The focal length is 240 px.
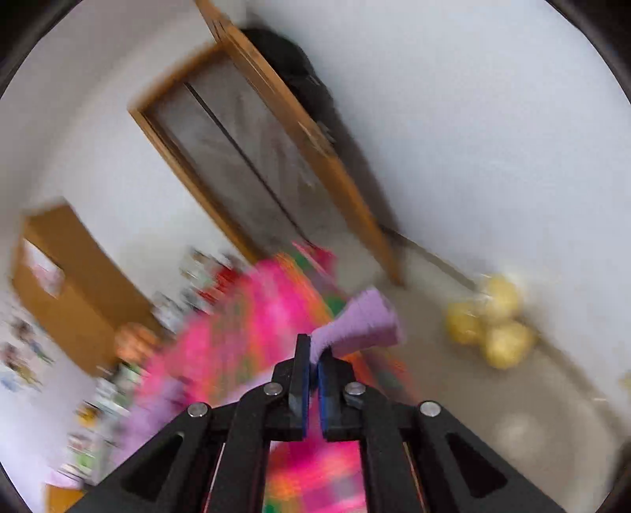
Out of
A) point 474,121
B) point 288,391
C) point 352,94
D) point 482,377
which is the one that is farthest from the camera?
point 352,94

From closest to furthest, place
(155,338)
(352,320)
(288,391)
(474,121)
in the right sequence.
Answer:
(288,391) < (352,320) < (474,121) < (155,338)

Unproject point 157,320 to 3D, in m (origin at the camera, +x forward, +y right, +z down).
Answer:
(1.741, -1.330, 0.379)

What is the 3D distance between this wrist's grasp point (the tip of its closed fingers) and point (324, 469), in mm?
206

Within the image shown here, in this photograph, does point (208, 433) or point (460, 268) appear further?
point (460, 268)

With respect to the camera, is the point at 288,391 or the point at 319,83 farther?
the point at 319,83

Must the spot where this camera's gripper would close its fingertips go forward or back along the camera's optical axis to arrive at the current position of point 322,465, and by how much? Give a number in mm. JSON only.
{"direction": "forward", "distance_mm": 91}

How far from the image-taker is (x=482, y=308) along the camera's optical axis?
70.1 cm

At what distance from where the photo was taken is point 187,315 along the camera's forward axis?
1.89 m

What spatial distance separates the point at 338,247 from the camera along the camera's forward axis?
209.3 cm

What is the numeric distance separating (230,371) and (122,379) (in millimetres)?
1344

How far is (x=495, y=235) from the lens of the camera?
64.4 centimetres

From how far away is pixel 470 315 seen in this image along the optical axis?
75.5 centimetres

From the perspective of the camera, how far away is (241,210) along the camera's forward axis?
191.4cm

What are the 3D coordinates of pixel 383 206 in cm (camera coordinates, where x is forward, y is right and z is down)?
(153.8, 47.5, -47.2)

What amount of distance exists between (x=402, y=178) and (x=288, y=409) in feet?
3.81

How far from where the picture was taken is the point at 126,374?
111.9 cm

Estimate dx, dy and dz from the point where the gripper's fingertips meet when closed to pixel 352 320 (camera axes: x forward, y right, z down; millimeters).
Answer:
(2, 21, -12)

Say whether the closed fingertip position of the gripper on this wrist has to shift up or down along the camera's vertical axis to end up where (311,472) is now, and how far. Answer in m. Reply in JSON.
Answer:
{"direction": "down", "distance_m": 0.196}

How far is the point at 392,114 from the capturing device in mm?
711

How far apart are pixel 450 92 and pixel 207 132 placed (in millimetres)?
1808

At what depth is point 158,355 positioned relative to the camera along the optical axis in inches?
32.15

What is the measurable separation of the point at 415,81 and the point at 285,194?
157.9 centimetres

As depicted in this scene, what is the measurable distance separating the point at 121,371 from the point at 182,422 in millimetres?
1788

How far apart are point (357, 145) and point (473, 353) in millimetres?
1207

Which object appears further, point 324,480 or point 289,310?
point 289,310

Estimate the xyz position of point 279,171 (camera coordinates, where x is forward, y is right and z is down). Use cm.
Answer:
(186.6, -28.2, -86.5)
